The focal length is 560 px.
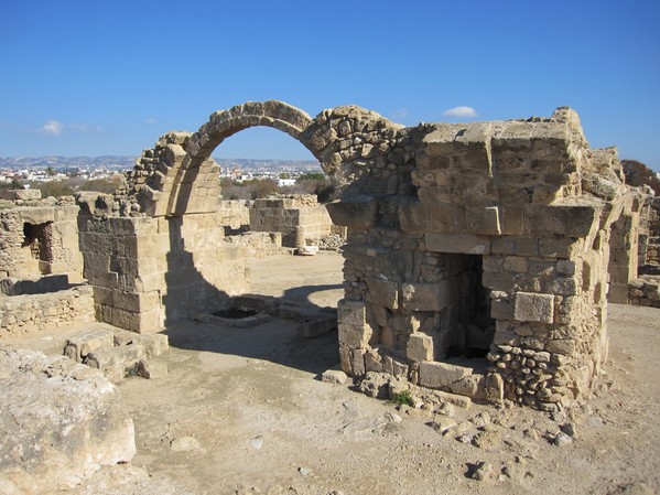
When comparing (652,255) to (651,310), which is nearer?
(651,310)

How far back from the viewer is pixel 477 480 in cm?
451

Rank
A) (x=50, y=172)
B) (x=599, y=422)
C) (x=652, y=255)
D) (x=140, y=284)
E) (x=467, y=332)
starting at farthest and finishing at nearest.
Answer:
(x=50, y=172) → (x=652, y=255) → (x=140, y=284) → (x=467, y=332) → (x=599, y=422)

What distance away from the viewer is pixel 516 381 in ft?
18.7

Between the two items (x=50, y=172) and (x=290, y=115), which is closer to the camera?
(x=290, y=115)

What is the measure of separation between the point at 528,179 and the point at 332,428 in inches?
121

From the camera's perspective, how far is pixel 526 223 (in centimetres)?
543

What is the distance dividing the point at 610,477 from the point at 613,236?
6.75m

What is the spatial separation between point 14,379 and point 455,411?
3969 millimetres

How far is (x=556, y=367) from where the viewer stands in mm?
5490

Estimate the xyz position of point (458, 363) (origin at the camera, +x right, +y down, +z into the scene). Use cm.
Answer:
(143, 128, 621)

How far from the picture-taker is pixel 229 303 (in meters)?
10.3

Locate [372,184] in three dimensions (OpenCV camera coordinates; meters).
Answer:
(0.51, -0.74, 6.61)

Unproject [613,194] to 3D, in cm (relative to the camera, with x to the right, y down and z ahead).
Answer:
(298, -56, 589)

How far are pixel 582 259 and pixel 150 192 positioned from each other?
6490mm

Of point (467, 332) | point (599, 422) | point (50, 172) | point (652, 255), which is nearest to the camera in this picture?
point (599, 422)

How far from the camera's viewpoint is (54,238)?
1434cm

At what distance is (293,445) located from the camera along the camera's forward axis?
5.17 metres

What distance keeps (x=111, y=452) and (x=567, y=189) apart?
15.4ft

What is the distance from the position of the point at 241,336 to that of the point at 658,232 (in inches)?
384

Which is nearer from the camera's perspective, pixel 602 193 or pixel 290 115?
pixel 602 193

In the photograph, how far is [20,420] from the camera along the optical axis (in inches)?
137

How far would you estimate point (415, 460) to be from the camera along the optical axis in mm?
4843
